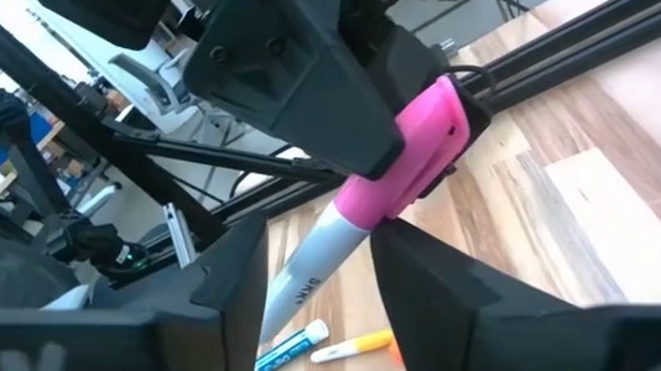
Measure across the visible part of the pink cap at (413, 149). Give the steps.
True span ≈ 3.6 cm
Edges: (345, 218), (459, 104)
Span in pixels = √((459 - 345)² + (218 - 104)²) = 161 px
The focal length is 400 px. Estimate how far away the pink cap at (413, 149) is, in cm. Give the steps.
Depth = focal length · true span / span in pixels = 400 · 3.6 / 161 = 8.9 cm
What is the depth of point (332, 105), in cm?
10.0
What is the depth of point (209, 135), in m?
3.621
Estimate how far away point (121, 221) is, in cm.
320.0
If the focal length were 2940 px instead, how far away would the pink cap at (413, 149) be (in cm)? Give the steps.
Depth = focal length · true span / span in pixels = 2940 · 3.6 / 161 = 65.7 cm
